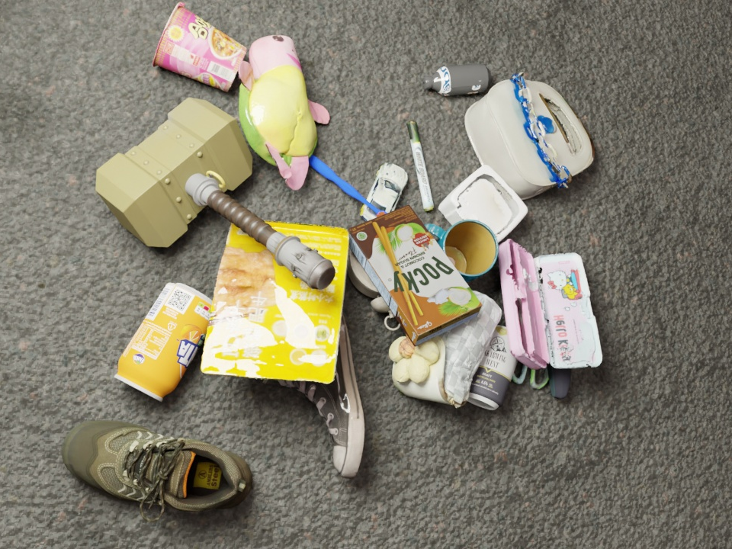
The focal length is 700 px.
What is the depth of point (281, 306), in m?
0.86
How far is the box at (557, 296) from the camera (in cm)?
103.7
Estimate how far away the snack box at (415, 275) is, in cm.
95.2
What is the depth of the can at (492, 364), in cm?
102.8
